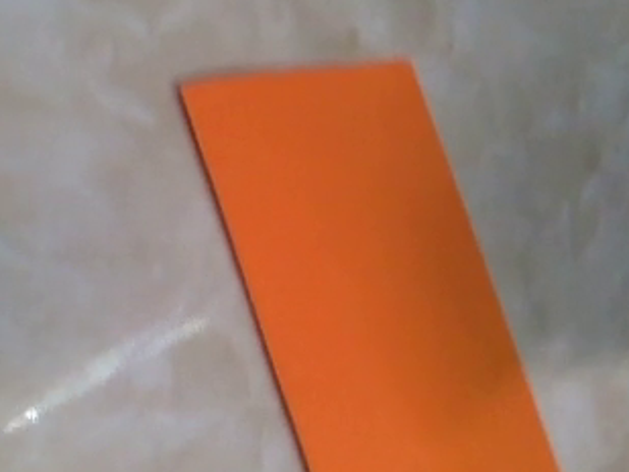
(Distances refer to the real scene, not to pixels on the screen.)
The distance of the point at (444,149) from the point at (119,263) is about 13 centimetres.
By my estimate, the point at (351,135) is 25 centimetres from the camera.
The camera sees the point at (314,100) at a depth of 25 centimetres.
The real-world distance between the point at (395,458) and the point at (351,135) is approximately 10 centimetres.
